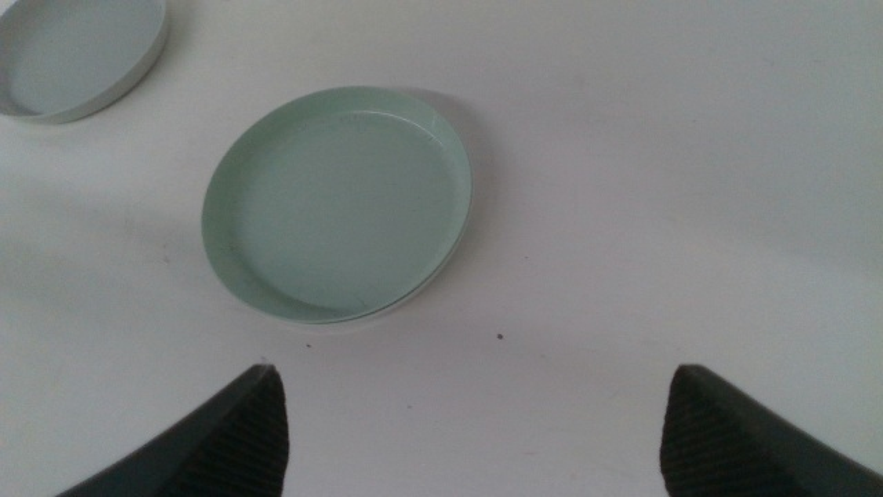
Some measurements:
What's the minimum gripper opening that fits around the mint green bowl at (338, 198)? I need it in cm. A rough figure will do. Tell me briefly. -> Approximately 18 centimeters.
